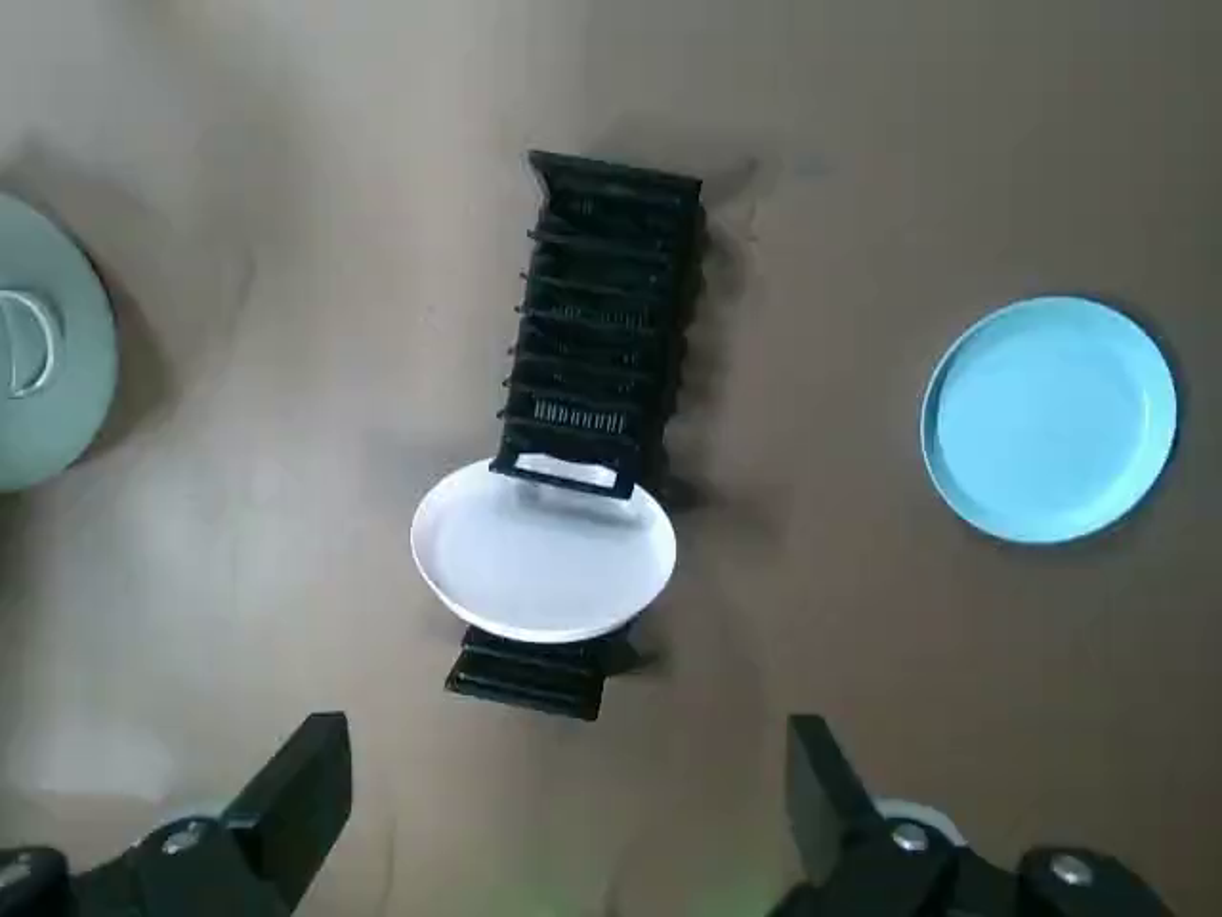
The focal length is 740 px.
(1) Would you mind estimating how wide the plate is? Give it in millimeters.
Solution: roughly 187 mm
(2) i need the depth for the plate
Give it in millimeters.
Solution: roughly 567 mm
